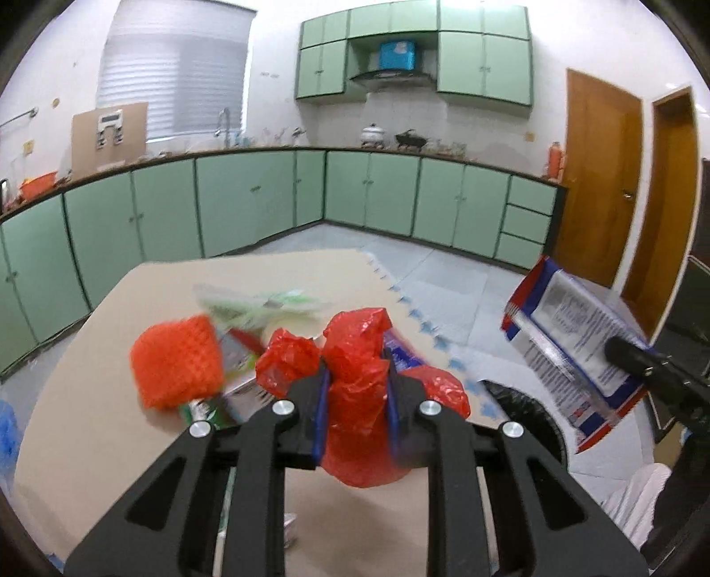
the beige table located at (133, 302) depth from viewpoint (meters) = 0.36
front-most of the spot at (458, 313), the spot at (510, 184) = spot at (458, 313)
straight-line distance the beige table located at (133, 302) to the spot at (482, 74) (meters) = 2.44
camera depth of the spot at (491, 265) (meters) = 1.99
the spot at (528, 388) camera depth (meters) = 0.88
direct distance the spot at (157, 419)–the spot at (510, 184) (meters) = 2.18
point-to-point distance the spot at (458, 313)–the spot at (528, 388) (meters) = 0.57
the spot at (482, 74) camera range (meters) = 1.46
